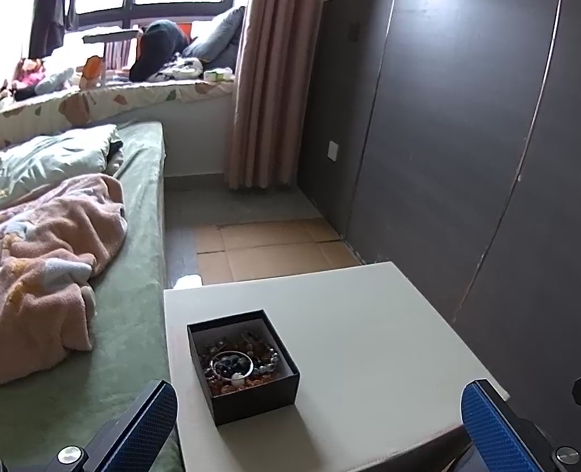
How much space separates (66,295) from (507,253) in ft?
3.05

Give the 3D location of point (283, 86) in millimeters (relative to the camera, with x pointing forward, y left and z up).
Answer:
(1731, 52, 816)

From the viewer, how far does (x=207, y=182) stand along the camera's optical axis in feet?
6.49

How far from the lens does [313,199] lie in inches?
75.67

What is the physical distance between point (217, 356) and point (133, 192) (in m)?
0.64

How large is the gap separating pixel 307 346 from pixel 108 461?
41.5 cm

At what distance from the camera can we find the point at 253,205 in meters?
1.86

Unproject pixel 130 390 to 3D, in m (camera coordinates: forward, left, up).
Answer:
(0.358, 0.203, -0.183)

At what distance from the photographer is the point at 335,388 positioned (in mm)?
396

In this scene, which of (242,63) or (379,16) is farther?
(242,63)

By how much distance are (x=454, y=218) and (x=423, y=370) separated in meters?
0.63

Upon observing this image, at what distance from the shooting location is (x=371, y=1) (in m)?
1.20

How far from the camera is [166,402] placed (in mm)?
98

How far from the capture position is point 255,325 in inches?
17.10

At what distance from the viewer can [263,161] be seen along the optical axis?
1.87 meters

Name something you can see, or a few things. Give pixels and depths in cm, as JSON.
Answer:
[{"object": "small black open box", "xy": [243, 366], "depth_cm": 38.2}, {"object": "green sheet", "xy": [38, 379], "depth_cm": 33.6}, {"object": "dark panelled wall", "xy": [564, 174], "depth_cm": 56.8}, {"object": "white square table", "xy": [370, 357], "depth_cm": 44.7}]

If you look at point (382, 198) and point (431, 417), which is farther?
point (382, 198)

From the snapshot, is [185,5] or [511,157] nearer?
[511,157]
